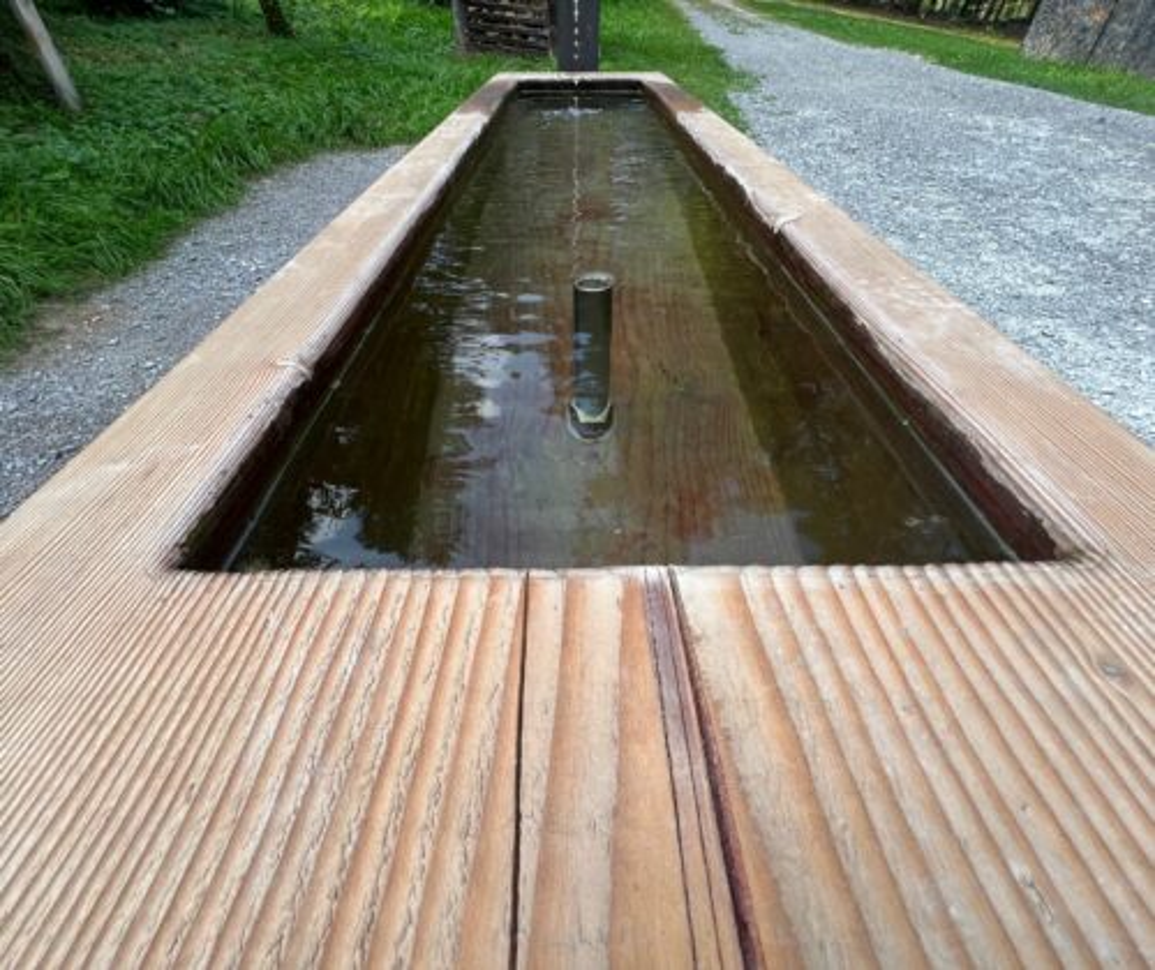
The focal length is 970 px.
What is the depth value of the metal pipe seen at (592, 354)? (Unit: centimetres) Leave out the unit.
114.4
